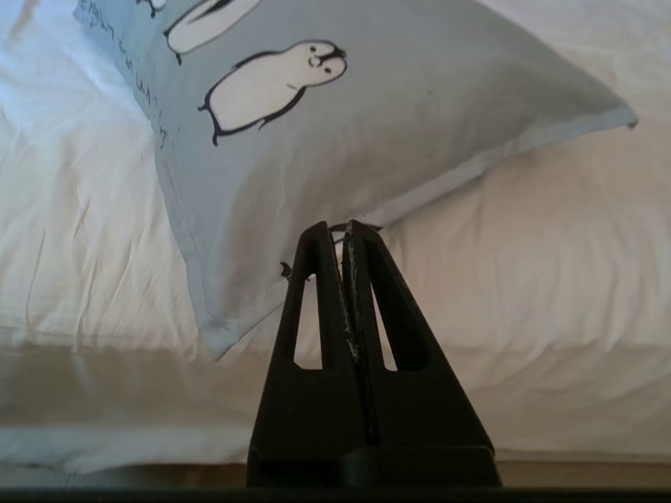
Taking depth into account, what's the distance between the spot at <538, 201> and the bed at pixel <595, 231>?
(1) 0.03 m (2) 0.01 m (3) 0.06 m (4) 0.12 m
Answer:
3
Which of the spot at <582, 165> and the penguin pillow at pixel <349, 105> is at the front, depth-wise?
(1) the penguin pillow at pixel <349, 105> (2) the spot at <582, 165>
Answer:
1
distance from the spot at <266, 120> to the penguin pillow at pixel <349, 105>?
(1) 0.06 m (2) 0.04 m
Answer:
1
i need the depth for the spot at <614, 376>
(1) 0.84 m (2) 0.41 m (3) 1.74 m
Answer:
2
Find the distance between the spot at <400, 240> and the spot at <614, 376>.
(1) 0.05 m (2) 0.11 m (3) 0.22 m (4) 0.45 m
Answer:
3
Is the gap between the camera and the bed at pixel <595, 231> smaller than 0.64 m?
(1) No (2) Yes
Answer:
2
